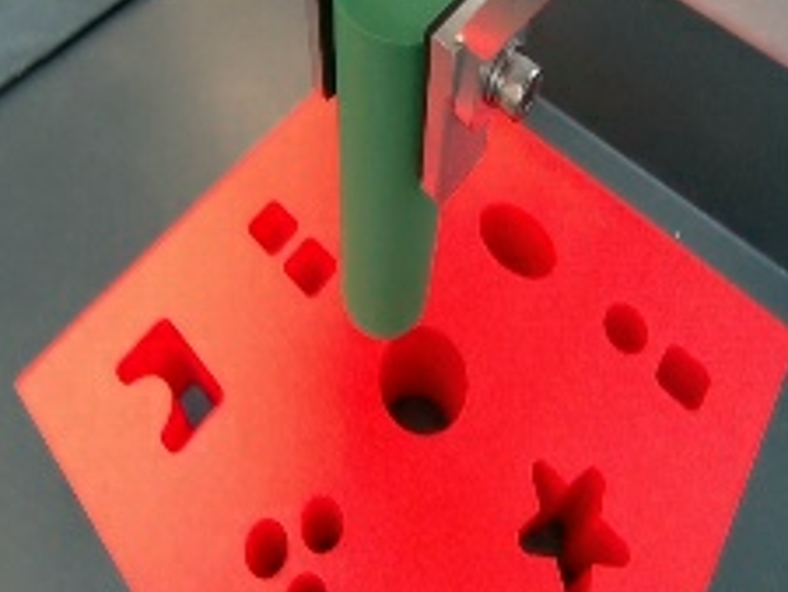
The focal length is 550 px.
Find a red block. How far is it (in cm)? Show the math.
Location: (597, 401)
Edges: (19, 388), (775, 388)
Span in pixels = 775 − 19 = 756 px
Physical span ≈ 30.1 cm
Distance = focal length × physical span / span in pixels = 550 × 30.1 / 756 = 21.9 cm
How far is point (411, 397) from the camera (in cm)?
25.7
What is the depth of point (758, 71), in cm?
27.0
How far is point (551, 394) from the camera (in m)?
0.21
